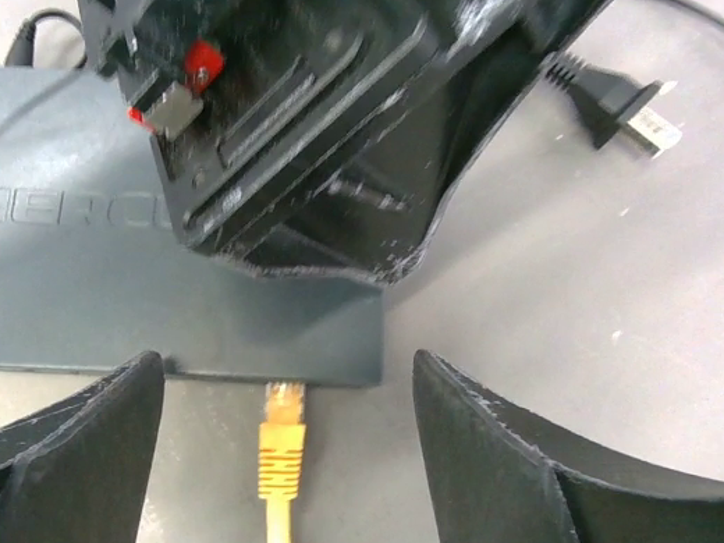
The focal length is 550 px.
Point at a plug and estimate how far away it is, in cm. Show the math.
Location: (610, 100)
Edge pixels: (601, 146), (621, 74)
Apparent size = sqrt((621 - 601)^2 + (146 - 74)^2) = 75 px
Real size ≈ 2.5 cm
Distance from the camera = focal length * real size / apparent size = 550 * 2.5 / 75 = 18.3 cm
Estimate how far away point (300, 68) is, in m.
0.08
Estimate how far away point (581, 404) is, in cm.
18.4
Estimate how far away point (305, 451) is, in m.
0.18
